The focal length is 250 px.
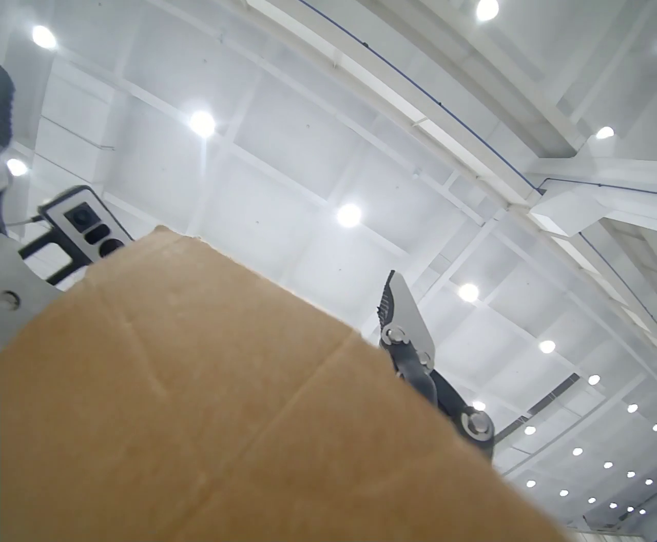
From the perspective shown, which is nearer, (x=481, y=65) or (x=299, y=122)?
(x=481, y=65)

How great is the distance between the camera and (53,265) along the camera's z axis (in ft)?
19.679

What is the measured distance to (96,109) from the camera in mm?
5353

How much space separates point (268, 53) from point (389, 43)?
2.643 meters

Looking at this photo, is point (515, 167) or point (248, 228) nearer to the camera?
point (515, 167)

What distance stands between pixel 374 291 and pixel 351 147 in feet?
12.452

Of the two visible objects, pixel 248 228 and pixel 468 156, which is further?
pixel 248 228

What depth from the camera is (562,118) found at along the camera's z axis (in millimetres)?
3805

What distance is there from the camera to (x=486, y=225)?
5.657 metres

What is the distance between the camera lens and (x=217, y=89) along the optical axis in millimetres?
5534

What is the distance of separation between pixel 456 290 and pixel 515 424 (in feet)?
17.946

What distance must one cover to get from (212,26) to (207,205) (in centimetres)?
396.3

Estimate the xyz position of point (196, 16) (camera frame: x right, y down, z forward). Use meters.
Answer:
(-2.642, -5.630, 4.792)

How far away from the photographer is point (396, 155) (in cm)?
566.6

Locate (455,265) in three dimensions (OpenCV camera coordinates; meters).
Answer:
(3.437, -0.323, 6.133)

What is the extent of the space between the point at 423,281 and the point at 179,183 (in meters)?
7.032

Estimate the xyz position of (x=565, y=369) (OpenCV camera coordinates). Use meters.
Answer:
(7.169, 2.671, 6.618)

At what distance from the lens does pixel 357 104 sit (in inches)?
212.63

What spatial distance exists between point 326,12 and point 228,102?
282.0cm

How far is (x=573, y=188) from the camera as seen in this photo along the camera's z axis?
141.89 inches

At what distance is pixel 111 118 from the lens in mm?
5521
